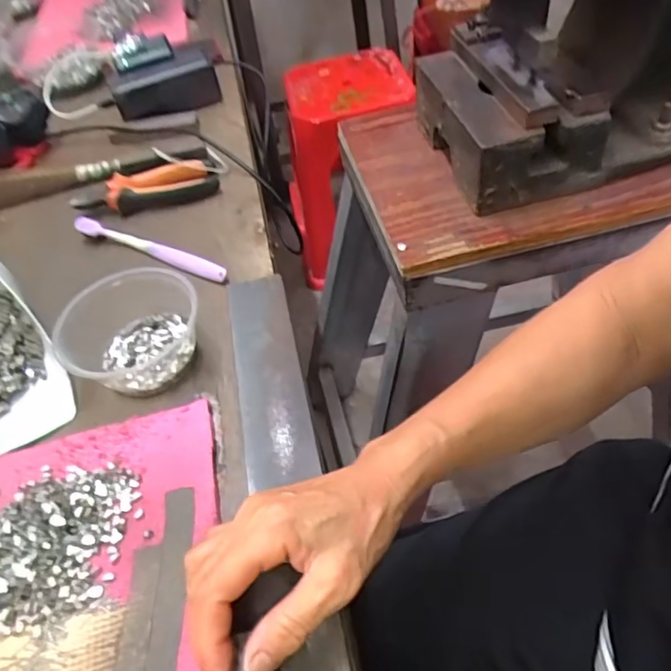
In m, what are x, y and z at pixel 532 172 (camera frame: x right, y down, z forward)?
(0.193, -0.160, 0.546)

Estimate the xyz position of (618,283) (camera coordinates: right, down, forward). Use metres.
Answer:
(0.183, -0.034, 0.359)

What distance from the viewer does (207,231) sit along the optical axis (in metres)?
0.548

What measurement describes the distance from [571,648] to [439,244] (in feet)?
1.179

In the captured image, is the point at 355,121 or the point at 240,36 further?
the point at 240,36

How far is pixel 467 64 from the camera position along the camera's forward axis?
0.614 meters

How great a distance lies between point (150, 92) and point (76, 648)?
637 millimetres

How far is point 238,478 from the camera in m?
0.374

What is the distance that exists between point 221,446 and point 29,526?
12.6 cm

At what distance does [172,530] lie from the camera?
0.345 meters

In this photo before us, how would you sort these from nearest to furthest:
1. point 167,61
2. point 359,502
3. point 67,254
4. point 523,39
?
point 359,502 → point 523,39 → point 67,254 → point 167,61

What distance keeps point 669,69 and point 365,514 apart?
55.0 cm

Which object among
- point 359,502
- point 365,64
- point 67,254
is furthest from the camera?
point 365,64

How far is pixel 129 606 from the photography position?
12.58 inches

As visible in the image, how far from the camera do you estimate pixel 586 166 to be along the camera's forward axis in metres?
0.553

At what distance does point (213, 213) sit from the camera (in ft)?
1.861

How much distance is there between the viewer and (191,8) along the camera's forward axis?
88.0 cm

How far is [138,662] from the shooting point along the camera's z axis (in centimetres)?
30.2

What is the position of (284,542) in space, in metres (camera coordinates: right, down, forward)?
(-0.025, 0.102, 0.272)

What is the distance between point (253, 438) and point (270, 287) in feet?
0.482

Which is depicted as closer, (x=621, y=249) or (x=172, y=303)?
(x=172, y=303)

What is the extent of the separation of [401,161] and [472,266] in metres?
0.177

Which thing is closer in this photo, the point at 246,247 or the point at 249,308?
the point at 249,308
